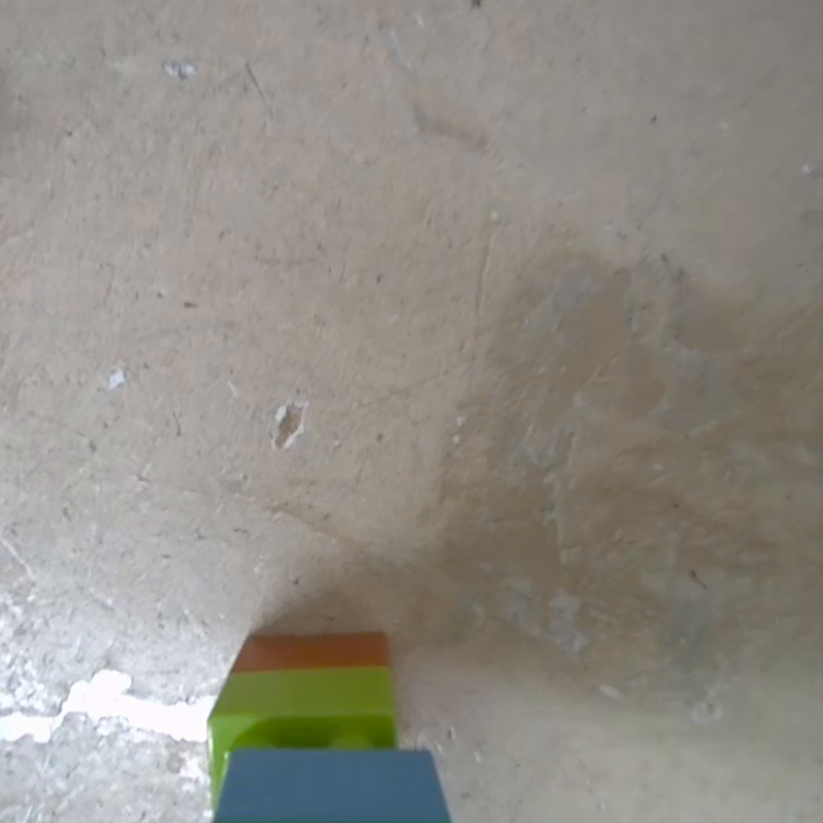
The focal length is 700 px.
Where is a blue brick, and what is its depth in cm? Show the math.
Position in the image: (281, 786)
Edges: (223, 786), (441, 788)
Size in pixels = sqrt((441 - 223)**2 + (788 - 786)**2) = 218 px
Actual size ~ 3.0 cm
Distance = focal length * actual size / size in pixels = 700 * 3.0 / 218 = 9.6 cm
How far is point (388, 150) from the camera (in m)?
0.141
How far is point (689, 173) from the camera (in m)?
0.138
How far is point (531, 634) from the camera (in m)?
0.150
